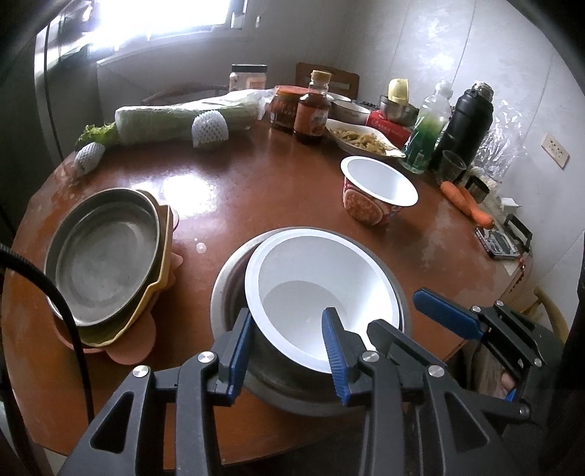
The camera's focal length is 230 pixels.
Input: Is the spot at pixel <395, 268> located more distant from the camera compared to the spot at pixel <314, 289>?
Output: Yes.
Input: Is the spot at pixel <382, 195> located more distant from the camera compared to the spot at pixel <247, 414>?
Output: Yes.
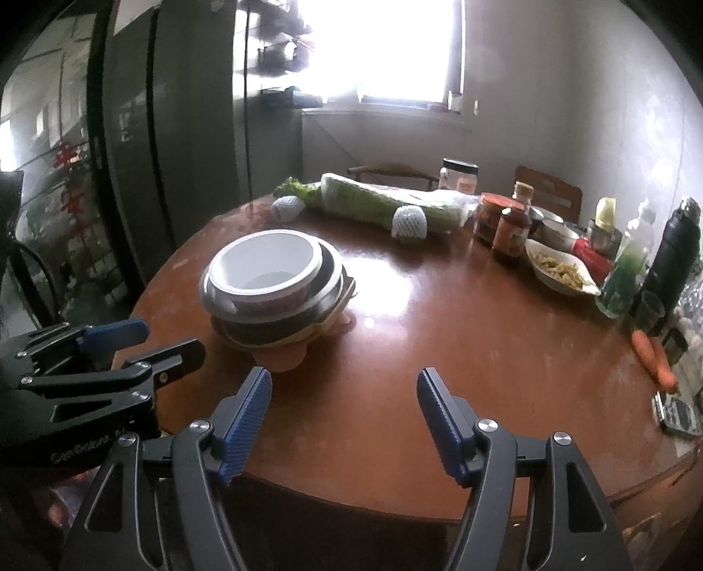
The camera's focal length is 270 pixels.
Input: Is the spot at pixel <526, 234> located more distant from the camera compared to the spot at pixel <230, 301>?
Output: Yes.
Input: Is the spot at pixel <218, 399> located more distant from the camera compared to the spot at pixel <526, 355>?
Output: No.
